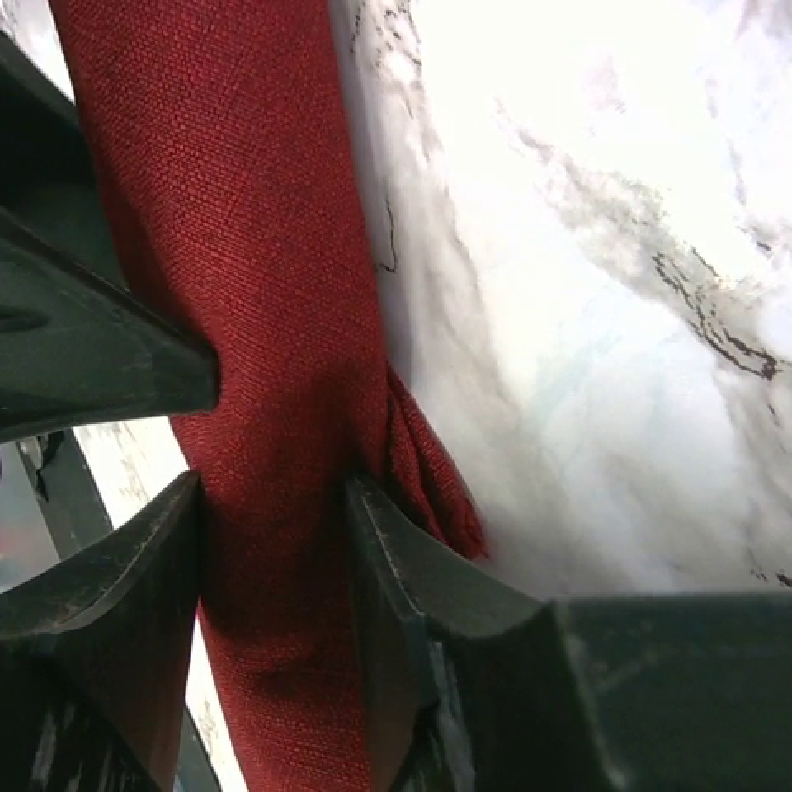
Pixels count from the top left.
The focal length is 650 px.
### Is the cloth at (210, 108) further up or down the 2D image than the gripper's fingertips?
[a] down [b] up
b

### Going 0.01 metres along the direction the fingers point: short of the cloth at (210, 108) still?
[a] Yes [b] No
a

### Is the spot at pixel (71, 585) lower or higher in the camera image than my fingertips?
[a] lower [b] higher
a

